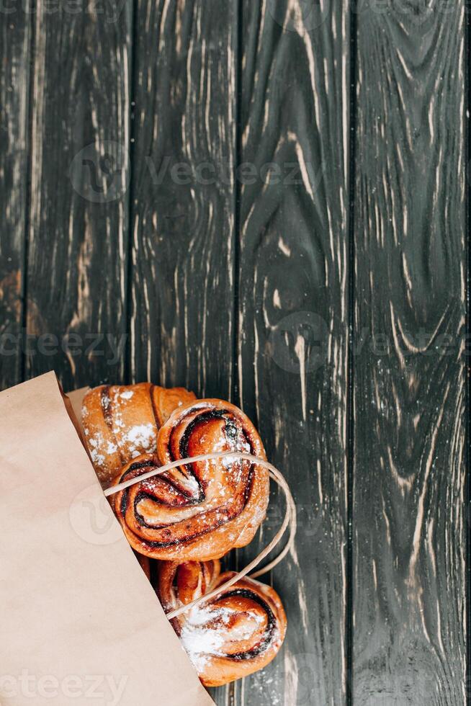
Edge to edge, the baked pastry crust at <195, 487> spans 0.110 m.
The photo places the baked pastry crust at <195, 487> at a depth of 0.563 m.
